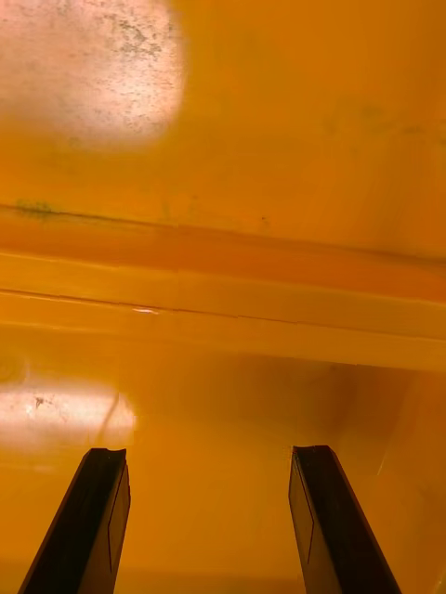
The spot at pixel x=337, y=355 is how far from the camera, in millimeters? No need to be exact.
The spot at pixel x=337, y=355 lies at roughly 144 millimeters from the camera.

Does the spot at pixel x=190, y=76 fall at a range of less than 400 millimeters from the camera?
yes

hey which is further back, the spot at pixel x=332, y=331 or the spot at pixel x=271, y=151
Between the spot at pixel x=332, y=331 and the spot at pixel x=271, y=151, the object deeper in the scene is the spot at pixel x=271, y=151.

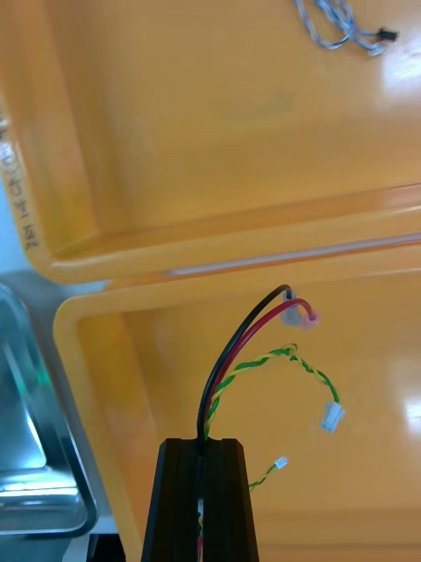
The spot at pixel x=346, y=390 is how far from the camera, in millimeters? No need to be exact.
The spot at pixel x=346, y=390 lies at roughly 273 millimeters from the camera.

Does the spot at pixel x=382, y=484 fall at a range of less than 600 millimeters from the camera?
yes

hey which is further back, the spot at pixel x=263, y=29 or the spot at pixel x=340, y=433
Between the spot at pixel x=263, y=29 and the spot at pixel x=340, y=433, the object deeper in the scene is the spot at pixel x=340, y=433.

